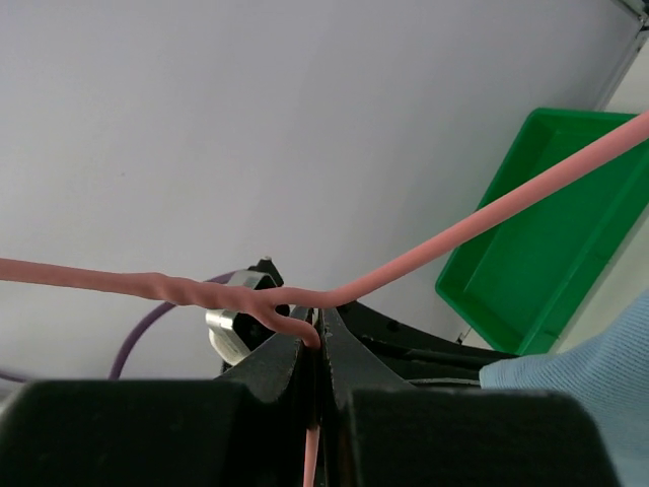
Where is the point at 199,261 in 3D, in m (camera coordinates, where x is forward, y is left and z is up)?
(0.660, 0.208, -0.024)

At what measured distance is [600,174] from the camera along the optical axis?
595mm

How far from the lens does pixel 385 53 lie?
0.600 m

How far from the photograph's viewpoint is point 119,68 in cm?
53.2

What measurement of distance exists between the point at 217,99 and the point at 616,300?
0.612 meters

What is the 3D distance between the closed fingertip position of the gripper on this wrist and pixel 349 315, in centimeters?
9.2

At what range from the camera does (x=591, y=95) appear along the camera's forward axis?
2.303 feet

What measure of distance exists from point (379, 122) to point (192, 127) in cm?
29.0

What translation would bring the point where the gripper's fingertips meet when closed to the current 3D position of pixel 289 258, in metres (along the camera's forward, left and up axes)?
(0.544, 0.057, 0.001)

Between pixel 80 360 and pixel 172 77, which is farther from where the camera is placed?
pixel 80 360

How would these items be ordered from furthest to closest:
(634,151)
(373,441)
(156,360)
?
(156,360)
(634,151)
(373,441)

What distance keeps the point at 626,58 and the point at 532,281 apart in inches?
16.09

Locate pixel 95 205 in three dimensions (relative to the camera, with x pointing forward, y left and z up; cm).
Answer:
(59.1, 34.3, 6.2)

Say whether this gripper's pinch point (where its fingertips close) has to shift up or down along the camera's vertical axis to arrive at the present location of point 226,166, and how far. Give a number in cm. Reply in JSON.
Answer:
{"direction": "up", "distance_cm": 14.4}

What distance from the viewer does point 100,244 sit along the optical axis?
0.614 m

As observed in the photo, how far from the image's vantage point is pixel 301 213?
0.667m

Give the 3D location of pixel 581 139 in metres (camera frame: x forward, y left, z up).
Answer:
(0.644, -0.421, 0.176)

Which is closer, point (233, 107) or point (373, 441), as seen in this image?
point (373, 441)

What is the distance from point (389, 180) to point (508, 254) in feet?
0.837

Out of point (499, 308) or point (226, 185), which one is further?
point (499, 308)

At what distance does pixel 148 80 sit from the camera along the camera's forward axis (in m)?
0.545

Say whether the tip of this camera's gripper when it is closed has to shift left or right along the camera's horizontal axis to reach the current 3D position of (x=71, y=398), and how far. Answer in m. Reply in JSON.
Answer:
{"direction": "left", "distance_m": 0.018}

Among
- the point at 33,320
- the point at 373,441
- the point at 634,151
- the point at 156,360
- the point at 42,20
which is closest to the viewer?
the point at 373,441

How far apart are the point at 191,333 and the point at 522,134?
68.2 cm

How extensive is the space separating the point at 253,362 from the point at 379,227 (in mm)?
636

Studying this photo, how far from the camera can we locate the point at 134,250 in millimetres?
629

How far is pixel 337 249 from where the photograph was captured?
0.706m
